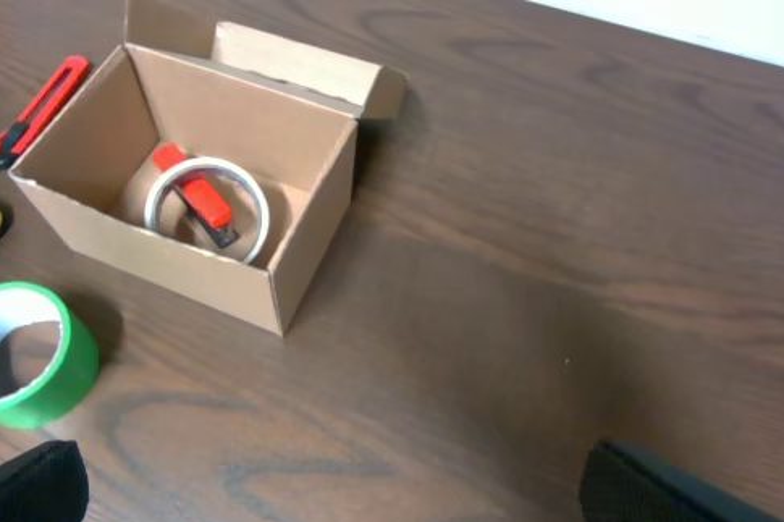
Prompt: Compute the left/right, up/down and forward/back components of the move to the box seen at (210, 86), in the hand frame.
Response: 3.6 inches left / 1.8 inches up / 13.7 inches forward

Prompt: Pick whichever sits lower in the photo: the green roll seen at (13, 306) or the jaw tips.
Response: The jaw tips

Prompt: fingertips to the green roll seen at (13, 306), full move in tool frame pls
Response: 8.9 inches left / 3.7 inches down / 10.2 inches forward

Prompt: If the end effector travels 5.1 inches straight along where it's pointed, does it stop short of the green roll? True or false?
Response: True

